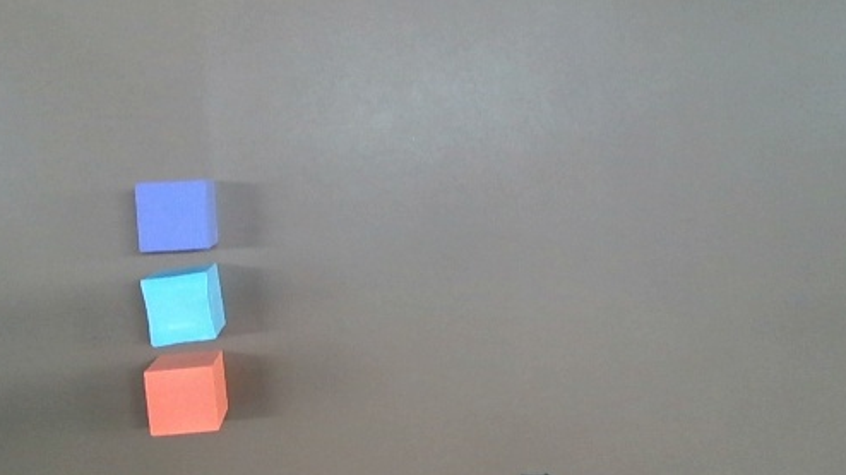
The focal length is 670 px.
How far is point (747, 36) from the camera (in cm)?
65.0
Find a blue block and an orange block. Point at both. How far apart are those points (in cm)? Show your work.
Blue block: at (177, 211), depth ≈ 57.7 cm
Orange block: at (184, 383), depth ≈ 59.6 cm
Offset in the image plane ≈ 15.3 cm
Depth offset = 59.6 - 57.7 = 1.9 cm
Distance = √(offset in the image plane² + depth offset²) = √(15.3² + 1.9²) = 15.4 cm
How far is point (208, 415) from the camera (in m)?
0.600
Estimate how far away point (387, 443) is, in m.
0.676
